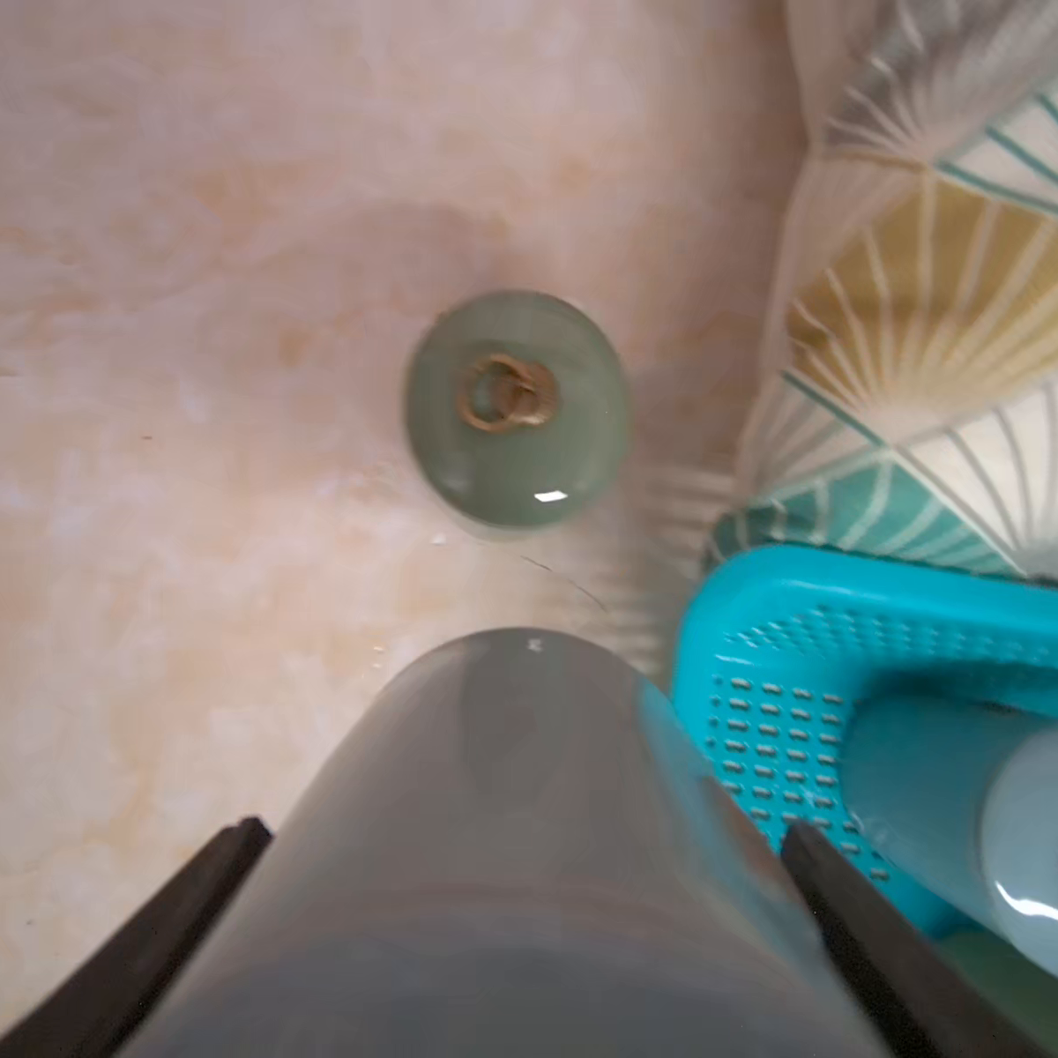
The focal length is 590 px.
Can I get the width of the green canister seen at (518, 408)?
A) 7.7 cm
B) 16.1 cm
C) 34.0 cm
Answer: A
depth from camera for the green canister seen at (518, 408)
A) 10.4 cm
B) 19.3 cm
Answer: B
